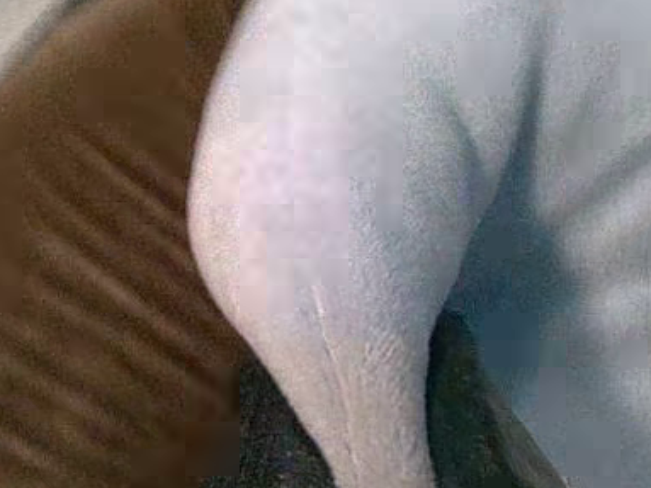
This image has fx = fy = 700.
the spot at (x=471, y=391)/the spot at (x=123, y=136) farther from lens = spot at (x=123, y=136)
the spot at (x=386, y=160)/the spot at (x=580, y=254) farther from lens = spot at (x=580, y=254)
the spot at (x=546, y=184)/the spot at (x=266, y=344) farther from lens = spot at (x=546, y=184)
